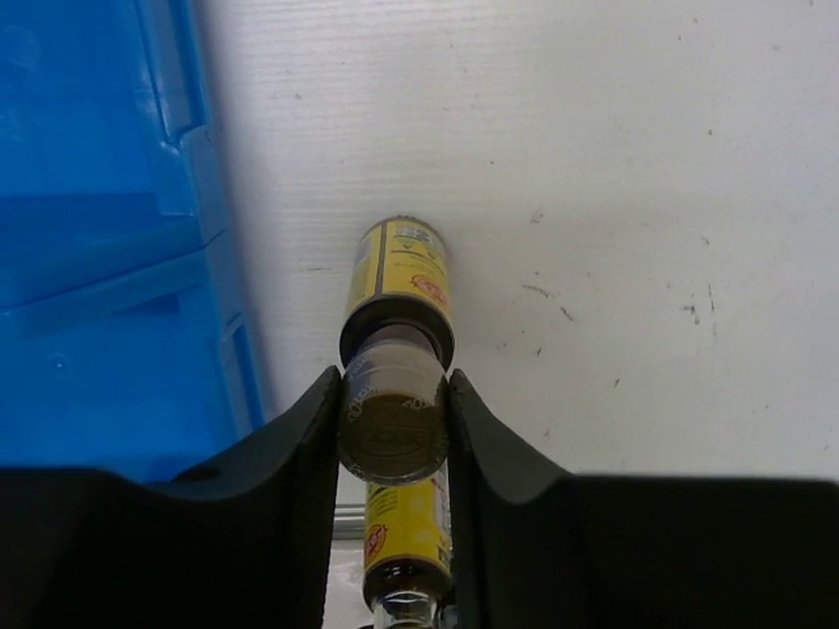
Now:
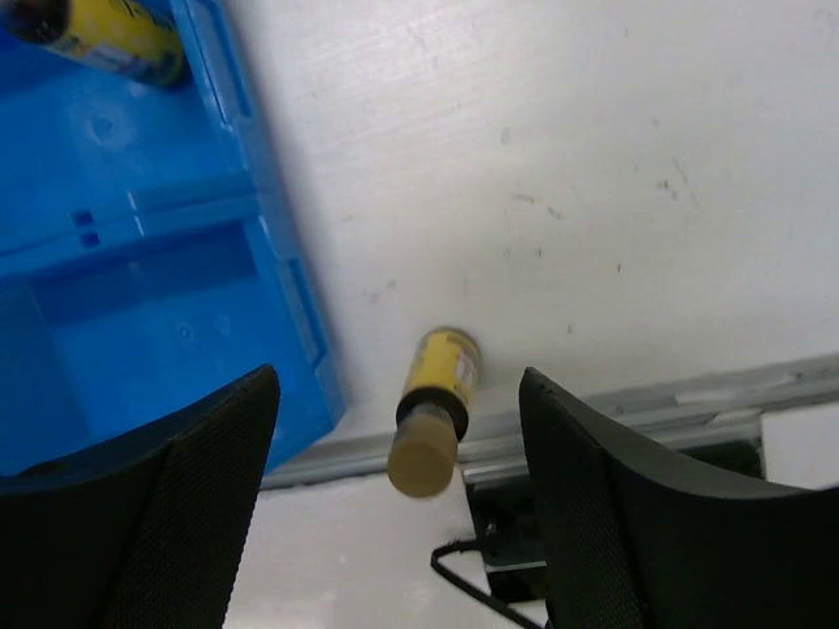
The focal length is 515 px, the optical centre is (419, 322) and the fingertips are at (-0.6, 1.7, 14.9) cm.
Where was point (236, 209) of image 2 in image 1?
[172, 280]
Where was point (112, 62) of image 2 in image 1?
out of view
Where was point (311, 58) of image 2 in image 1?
[301, 42]
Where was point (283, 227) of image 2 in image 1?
[229, 279]
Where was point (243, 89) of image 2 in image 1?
[198, 85]
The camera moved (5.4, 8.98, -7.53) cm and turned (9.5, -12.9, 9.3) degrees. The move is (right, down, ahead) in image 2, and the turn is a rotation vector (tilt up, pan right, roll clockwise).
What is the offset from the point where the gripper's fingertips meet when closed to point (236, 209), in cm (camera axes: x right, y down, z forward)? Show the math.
In image 1: (172, 280)
Lens distortion: small
Without the rotation = (172, 280) rotated by (-9.5, 12.9, -9.3) degrees = (305, 394)
Disparity in y = 394 - 209 = 185 px
Pixels from centre = 394 - 322 = 72 px
Depth = (focal length * move down - pixels from centre * move ahead) / disparity = (515 * 8.98 - 72 * (-7.53)) / 185 = (4624.7 - (-542.16)) / 185 = 5166.86 / 185 = 27.9 cm
Right of the camera = (x - centre x) * depth / focal length = (236 - 419) * 27.9 / 515 = -9.9 cm
Down from the camera = (y - centre y) * depth / focal length = (209 - 322) * 27.9 / 515 = -6.1 cm
From the fingertips = (right, down, depth) - fingertips = (-9.9, -6.1, 27.9) - (-0.6, 1.7, 14.9) = (-9.3, -7.8, 13.0) cm
Between the fingers? no
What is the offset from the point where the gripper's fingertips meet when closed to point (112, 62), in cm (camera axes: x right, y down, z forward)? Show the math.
In image 1: out of view, so can't triangulate
Depth by eye ≈ 27.1 cm
Right of the camera ≈ -16.4 cm
Down from the camera ≈ -13.9 cm
From the fingertips = (right, down, depth) - fingertips = (-16.4, -13.9, 27.1) - (-0.6, 1.7, 14.9) = (-15.8, -15.6, 12.2) cm
Between the fingers? no
